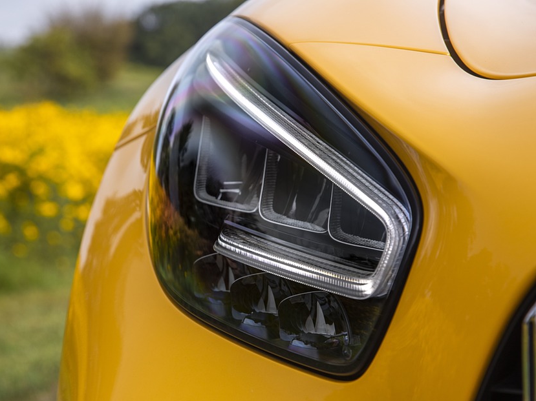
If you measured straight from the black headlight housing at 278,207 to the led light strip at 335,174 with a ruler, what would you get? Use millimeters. 81 millimeters.
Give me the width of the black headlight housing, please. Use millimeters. 297 millimeters.
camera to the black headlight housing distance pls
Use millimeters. 1133 millimeters.
